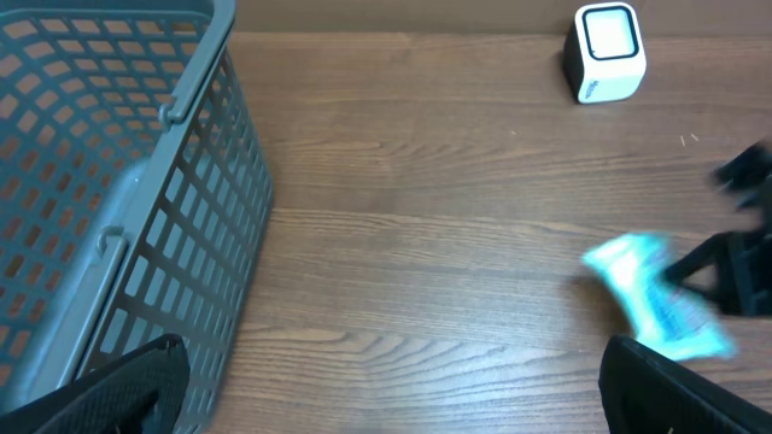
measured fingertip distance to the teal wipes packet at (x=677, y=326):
0.40 meters
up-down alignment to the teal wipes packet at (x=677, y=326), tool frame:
down: 0.19 meters
